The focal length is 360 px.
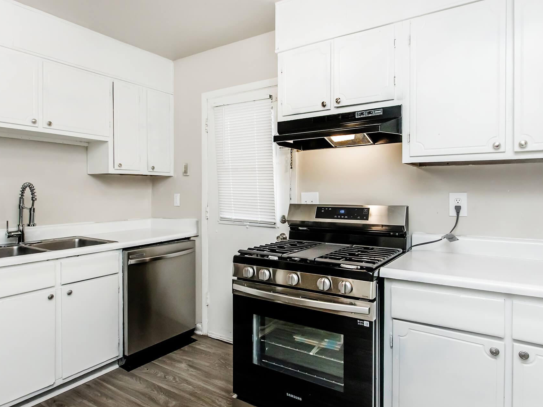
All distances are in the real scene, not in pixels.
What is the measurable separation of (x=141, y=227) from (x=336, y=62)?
250 centimetres

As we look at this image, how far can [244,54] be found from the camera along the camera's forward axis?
119 inches

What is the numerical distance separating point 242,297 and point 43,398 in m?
1.48

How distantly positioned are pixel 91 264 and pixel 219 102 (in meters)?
1.67

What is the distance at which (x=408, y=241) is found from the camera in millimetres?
2241

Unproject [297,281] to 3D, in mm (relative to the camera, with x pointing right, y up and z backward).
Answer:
(134, -397, -1833)

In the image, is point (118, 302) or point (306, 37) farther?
point (118, 302)

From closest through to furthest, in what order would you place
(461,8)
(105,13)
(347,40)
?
1. (461,8)
2. (347,40)
3. (105,13)

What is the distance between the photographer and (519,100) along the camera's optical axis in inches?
65.2

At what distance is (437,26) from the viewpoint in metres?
1.85

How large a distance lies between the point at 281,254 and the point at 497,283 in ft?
3.35

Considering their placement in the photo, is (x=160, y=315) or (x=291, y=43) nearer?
(x=291, y=43)

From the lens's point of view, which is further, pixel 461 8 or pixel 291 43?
pixel 291 43

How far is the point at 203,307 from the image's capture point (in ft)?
10.9

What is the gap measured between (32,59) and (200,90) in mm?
1304

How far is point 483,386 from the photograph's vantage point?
149 cm

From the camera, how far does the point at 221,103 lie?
315 centimetres

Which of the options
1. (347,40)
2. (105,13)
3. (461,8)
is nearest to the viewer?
(461,8)

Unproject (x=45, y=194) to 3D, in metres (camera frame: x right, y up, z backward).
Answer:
(-1.79, 0.07, -2.89)

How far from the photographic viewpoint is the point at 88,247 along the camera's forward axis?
2.50 metres

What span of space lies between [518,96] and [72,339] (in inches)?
117

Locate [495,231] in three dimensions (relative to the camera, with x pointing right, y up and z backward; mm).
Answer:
(1253, -153, -1975)

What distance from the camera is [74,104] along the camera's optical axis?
277 centimetres
